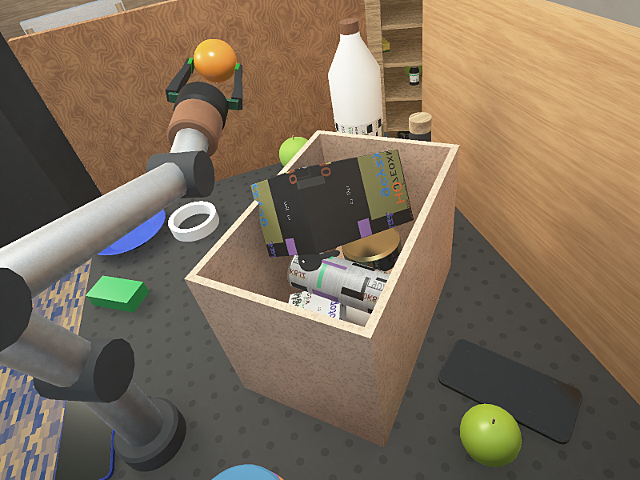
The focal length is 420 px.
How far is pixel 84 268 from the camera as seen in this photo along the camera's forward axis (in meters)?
1.858

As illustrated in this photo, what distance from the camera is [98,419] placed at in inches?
22.06

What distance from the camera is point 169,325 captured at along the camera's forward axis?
67.2cm

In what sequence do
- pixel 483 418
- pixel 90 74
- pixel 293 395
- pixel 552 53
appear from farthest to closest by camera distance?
pixel 90 74 → pixel 552 53 → pixel 293 395 → pixel 483 418

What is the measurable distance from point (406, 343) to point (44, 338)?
0.349 metres

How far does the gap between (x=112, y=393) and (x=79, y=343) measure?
0.203 feet

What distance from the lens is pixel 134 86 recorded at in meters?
0.897

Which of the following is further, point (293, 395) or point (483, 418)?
point (293, 395)

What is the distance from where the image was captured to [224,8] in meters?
0.855

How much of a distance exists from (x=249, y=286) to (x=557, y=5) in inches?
21.50

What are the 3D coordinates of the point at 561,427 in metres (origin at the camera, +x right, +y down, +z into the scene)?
(0.266, 0.207, 0.465)

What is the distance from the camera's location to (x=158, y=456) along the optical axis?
0.492 metres

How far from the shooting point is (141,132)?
3.151 ft

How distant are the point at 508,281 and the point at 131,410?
1.741 ft

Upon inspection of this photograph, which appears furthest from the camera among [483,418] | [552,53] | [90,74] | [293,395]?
[90,74]

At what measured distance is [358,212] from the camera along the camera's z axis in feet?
1.547

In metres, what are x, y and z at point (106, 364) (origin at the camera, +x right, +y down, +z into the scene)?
(-0.204, 0.119, 0.405)

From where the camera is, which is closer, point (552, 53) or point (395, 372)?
point (395, 372)

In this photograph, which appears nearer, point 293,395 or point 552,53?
point 293,395

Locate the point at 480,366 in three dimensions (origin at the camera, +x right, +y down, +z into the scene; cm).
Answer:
(20.2, 15.9, 53.1)

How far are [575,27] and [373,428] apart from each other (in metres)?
0.540

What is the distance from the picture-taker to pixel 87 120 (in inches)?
35.93

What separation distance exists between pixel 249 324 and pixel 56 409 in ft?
4.251
